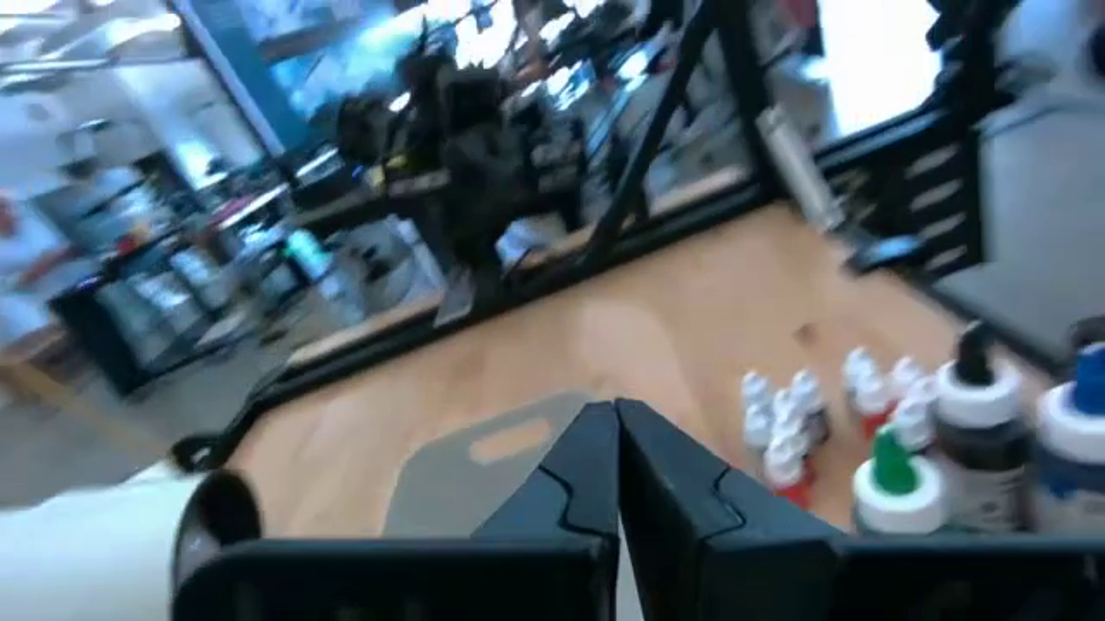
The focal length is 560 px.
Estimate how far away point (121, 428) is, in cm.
367.9
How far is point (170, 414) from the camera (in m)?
3.534
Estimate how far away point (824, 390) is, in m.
0.383
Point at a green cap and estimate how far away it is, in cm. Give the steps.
Pixel: (895, 475)
Edges: (879, 432), (901, 494)
Apparent size = √((901 − 879)² + (494 − 432)²) = 66 px
Actual size ≈ 2.3 cm
Depth = focal length × actual size / apparent size = 560 × 2.3 / 66 = 19.5 cm
